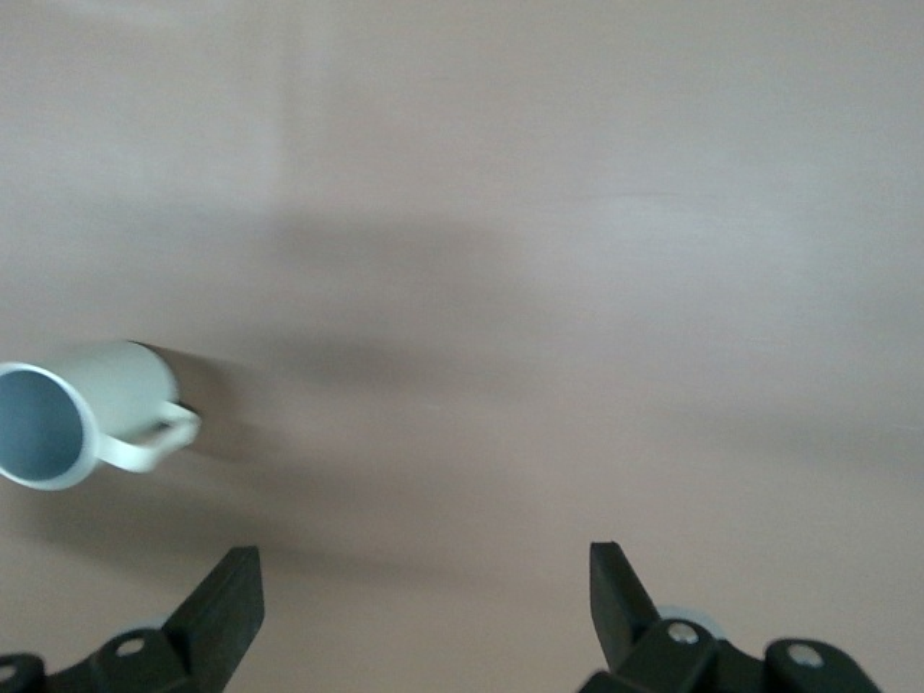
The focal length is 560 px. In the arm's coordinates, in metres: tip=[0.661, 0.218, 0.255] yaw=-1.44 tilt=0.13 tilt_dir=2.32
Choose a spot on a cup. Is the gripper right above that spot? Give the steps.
Cup: pixel (46, 410)
Going straight down, the gripper lands at: (484, 362)
Offset right in the image: about -0.298 m
Offset up in the image: about -0.021 m
Image right, in the arm's axes = (cos(yaw), sin(yaw)) = (cos(-1.44), sin(-1.44)) = (0.130, -0.991)
Image up, in the arm's axes = (-sin(yaw), cos(yaw)) = (0.991, 0.130)
Move = offset right * image right + offset up * image up = -0.298 * (0.130, -0.991) + (-0.021) * (0.991, 0.130) = (-0.060, 0.293) m
Target = tip + move = (0.661, 0.218) + (-0.060, 0.293) = (0.601, 0.511) m
Length of the move = sqrt((-0.060)^2 + 0.293^2) = 0.299 m
Lined up (within 0.02 m)? 0.299 >= 0.02, so no
